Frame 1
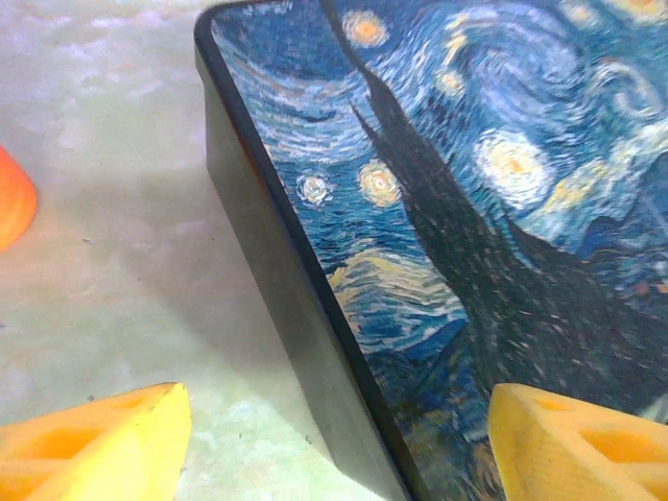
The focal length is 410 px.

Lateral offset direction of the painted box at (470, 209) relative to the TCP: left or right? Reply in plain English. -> To line up with the painted box at (470, 209), the gripper must shift right.
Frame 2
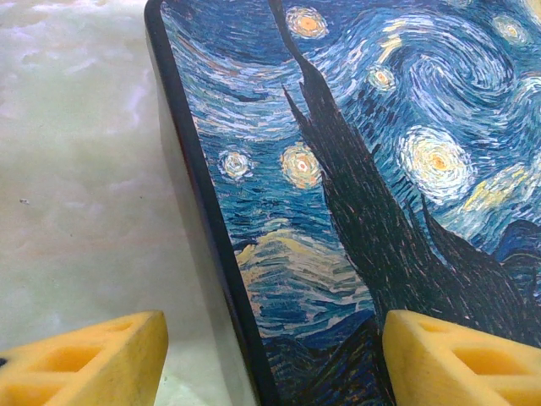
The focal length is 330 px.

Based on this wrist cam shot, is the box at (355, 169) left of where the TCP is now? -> No
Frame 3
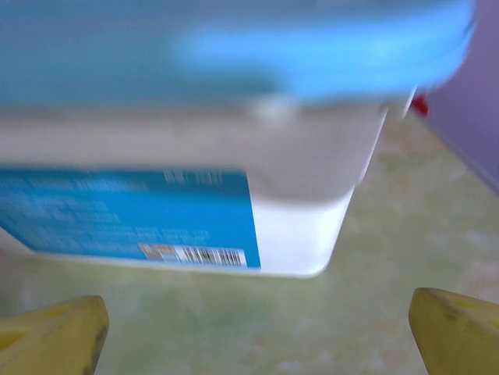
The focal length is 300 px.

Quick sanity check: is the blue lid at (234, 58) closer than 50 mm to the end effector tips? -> No
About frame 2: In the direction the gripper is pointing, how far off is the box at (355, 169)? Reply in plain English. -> The approach depth from the fingertips to the box at (355, 169) is about 32 mm.
